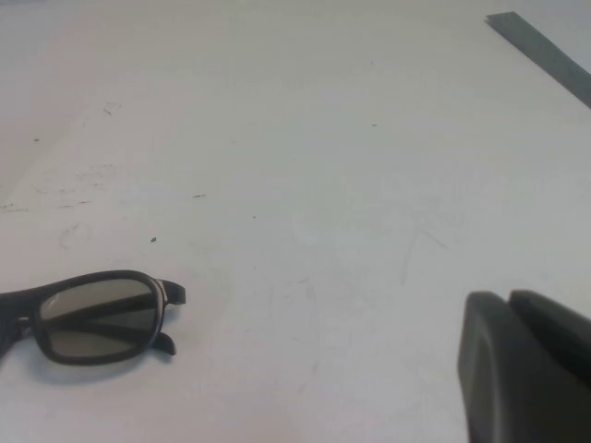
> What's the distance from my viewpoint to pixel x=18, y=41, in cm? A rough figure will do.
59 centimeters
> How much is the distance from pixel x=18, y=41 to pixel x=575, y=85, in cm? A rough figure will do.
54 centimeters
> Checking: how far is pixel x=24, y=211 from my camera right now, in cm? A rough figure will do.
38 centimeters
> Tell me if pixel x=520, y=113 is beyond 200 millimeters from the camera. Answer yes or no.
Yes
